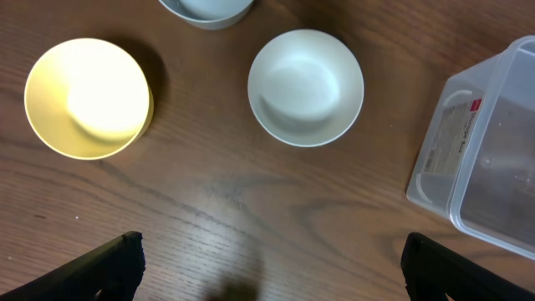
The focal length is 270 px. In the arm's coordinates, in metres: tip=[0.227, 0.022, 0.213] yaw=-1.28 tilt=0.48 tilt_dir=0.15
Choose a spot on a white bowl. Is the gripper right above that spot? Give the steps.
White bowl: pixel (305, 87)
Spot straight below the gripper: (253, 183)
Gap right in the picture ≈ 0.059 m
Gap up in the picture ≈ 0.114 m
Picture right, in the arm's axes = (cos(yaw), sin(yaw)) = (cos(-1.28), sin(-1.28)) = (0.287, -0.958)
Picture up, in the arm's axes = (-sin(yaw), cos(yaw)) = (0.958, 0.287)
Move = gap right · picture right + gap up · picture up = 0.059 · (0.287, -0.958) + 0.114 · (0.958, 0.287) = (0.126, -0.024) m
Target = tip + move = (0.227, 0.022) + (0.126, -0.024) = (0.353, -0.002) m
Length of the move = √(0.126² + (-0.024)²) = 0.128 m
Lined up (within 0.02 m)? 0.128 ≥ 0.02, so no
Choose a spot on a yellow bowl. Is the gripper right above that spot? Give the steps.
Yellow bowl: pixel (88, 96)
Spot straight below the gripper: (253, 183)
Gap right in the picture ≈ -0.189 m
Gap up in the picture ≈ 0.098 m
Picture right, in the arm's axes = (cos(yaw), sin(yaw)) = (cos(-1.28), sin(-1.28)) = (0.287, -0.958)
Picture up, in the arm's axes = (-sin(yaw), cos(yaw)) = (0.958, 0.287)
Move = gap right · picture right + gap up · picture up = -0.189 · (0.287, -0.958) + 0.098 · (0.958, 0.287) = (0.040, 0.209) m
Target = tip + move = (0.227, 0.022) + (0.040, 0.209) = (0.267, 0.231) m
Length of the move = √(0.040² + 0.209²) = 0.213 m
Lined up (within 0.02 m)? 0.213 ≥ 0.02, so no
